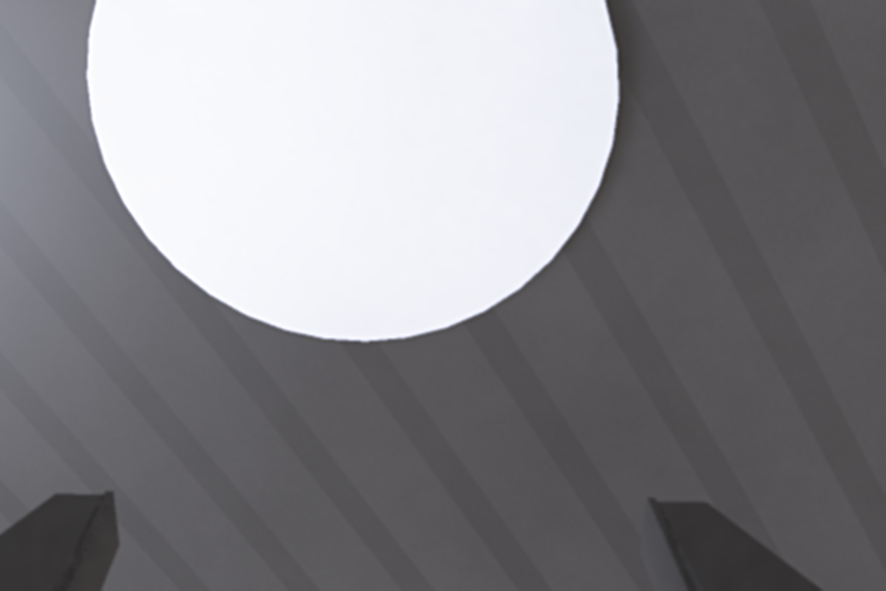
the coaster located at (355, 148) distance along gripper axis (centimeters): 9.8
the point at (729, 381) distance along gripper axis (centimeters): 9.9
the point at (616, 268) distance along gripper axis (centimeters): 9.9
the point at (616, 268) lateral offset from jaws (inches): 1.9 to the right
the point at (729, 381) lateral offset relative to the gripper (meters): 0.076 to the right
